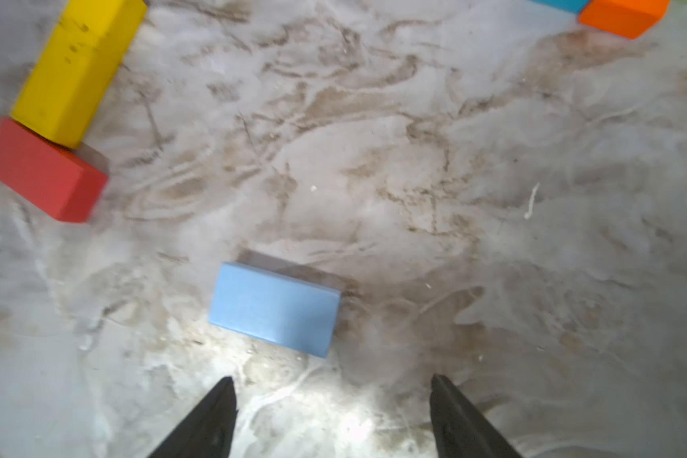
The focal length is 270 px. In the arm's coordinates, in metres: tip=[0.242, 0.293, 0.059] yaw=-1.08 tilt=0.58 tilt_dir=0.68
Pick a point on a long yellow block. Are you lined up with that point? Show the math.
Long yellow block: at (94, 32)
Spot straight below the gripper: (346, 353)
Error right in the picture ~ -0.135 m
Error up in the picture ~ 0.157 m
Picture right, in the arm's axes = (cos(yaw), sin(yaw)) = (cos(-1.08), sin(-1.08)) = (0.471, -0.882)
Picture up, in the arm's axes = (-sin(yaw), cos(yaw)) = (0.882, 0.471)
Move = error right * picture right + error up * picture up = -0.135 * (0.471, -0.882) + 0.157 * (0.882, 0.471) = (0.075, 0.193) m
Target = tip + move = (0.242, 0.293) + (0.075, 0.193) = (0.317, 0.486) m
Distance to move = sqrt(0.075**2 + 0.193**2) = 0.207 m
Lined up (within 0.02 m)? 0.207 >= 0.02, so no
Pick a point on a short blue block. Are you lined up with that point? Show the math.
Short blue block: at (282, 310)
Spot straight below the gripper: (346, 353)
Error right in the picture ~ -0.029 m
Error up in the picture ~ 0.021 m
Picture right, in the arm's axes = (cos(yaw), sin(yaw)) = (cos(-1.08), sin(-1.08)) = (0.471, -0.882)
Picture up, in the arm's axes = (-sin(yaw), cos(yaw)) = (0.882, 0.471)
Move = error right * picture right + error up * picture up = -0.029 * (0.471, -0.882) + 0.021 * (0.882, 0.471) = (0.005, 0.035) m
Target = tip + move = (0.242, 0.293) + (0.005, 0.035) = (0.247, 0.328) m
Distance to move = sqrt(0.005**2 + 0.035**2) = 0.035 m
Lined up (within 0.02 m)? 0.035 >= 0.02, so no
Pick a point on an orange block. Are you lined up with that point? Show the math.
Orange block: at (623, 17)
Spot straight below the gripper: (346, 353)
Error right in the picture ~ 0.131 m
Error up in the picture ~ 0.150 m
Picture right, in the arm's axes = (cos(yaw), sin(yaw)) = (cos(-1.08), sin(-1.08)) = (0.471, -0.882)
Picture up, in the arm's axes = (-sin(yaw), cos(yaw)) = (0.882, 0.471)
Move = error right * picture right + error up * picture up = 0.131 * (0.471, -0.882) + 0.150 * (0.882, 0.471) = (0.194, -0.045) m
Target = tip + move = (0.242, 0.293) + (0.194, -0.045) = (0.436, 0.248) m
Distance to move = sqrt(0.194**2 + (-0.045)**2) = 0.199 m
Lined up (within 0.02 m)? 0.199 >= 0.02, so no
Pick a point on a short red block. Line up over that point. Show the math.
Short red block: at (43, 172)
Spot straight below the gripper: (346, 353)
Error right in the picture ~ -0.158 m
Error up in the picture ~ 0.086 m
Picture right, in the arm's axes = (cos(yaw), sin(yaw)) = (cos(-1.08), sin(-1.08)) = (0.471, -0.882)
Picture up, in the arm's axes = (-sin(yaw), cos(yaw)) = (0.882, 0.471)
Move = error right * picture right + error up * picture up = -0.158 * (0.471, -0.882) + 0.086 * (0.882, 0.471) = (0.001, 0.180) m
Target = tip + move = (0.242, 0.293) + (0.001, 0.180) = (0.243, 0.473) m
Distance to move = sqrt(0.001**2 + 0.180**2) = 0.180 m
Already lined up (within 0.02 m)? 0.180 >= 0.02, so no
